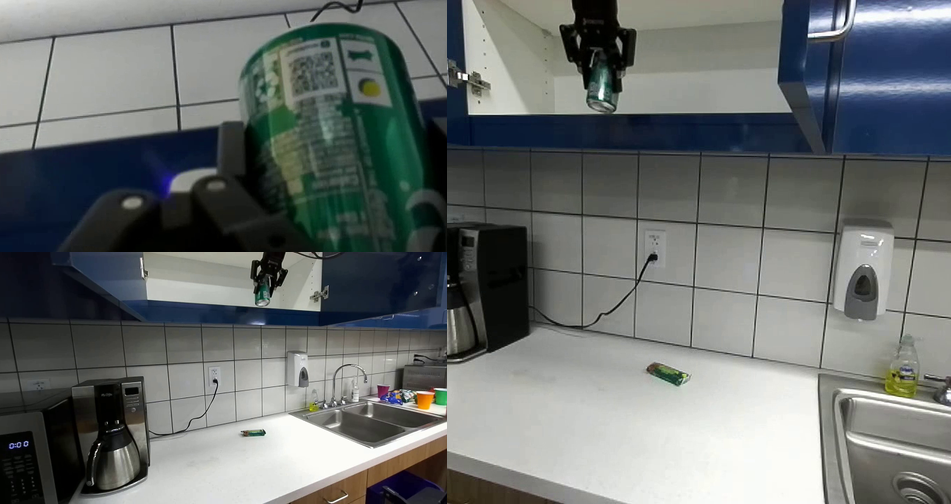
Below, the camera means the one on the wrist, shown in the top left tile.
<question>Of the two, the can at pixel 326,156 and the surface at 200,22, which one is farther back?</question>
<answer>the surface at 200,22</answer>
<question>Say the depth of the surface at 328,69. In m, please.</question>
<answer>0.151 metres</answer>
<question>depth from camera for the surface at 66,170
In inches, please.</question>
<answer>11.0 inches</answer>
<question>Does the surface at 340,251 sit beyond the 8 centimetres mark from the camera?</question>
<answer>yes</answer>
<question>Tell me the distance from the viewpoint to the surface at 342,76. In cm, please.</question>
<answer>15.0 centimetres</answer>
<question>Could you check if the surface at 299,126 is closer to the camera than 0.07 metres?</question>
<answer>no</answer>
